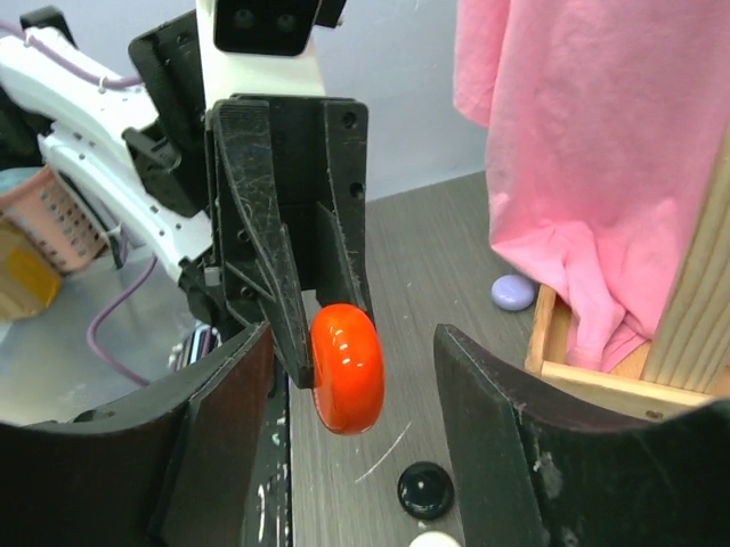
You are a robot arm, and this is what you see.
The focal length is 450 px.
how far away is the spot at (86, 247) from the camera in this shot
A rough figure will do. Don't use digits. seventy-nine centimetres
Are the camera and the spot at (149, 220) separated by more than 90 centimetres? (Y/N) N
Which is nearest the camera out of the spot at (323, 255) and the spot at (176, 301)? the spot at (323, 255)
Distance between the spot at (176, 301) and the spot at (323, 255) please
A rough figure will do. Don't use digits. fifty-two centimetres
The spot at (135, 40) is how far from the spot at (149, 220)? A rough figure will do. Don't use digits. twenty-three centimetres
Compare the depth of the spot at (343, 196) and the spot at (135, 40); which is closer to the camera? the spot at (343, 196)
